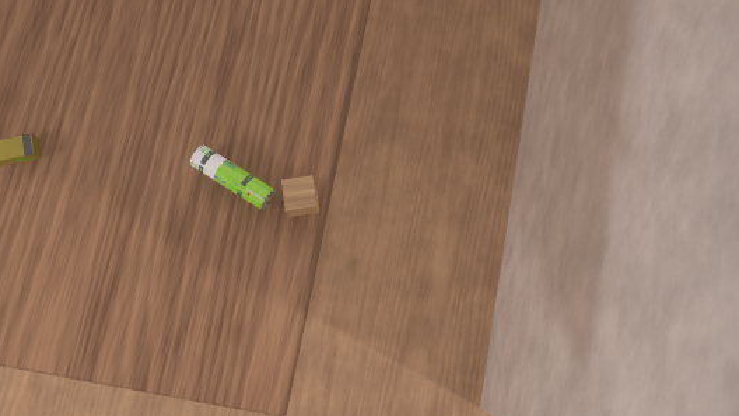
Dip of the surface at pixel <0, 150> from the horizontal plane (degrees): 0°
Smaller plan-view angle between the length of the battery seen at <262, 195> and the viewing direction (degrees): 53°
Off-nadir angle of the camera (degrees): 12°
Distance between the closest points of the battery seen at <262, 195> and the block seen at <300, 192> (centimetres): 0.7 cm
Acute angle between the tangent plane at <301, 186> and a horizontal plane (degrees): 0°
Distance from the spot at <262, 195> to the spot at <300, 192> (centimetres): 2.9 cm
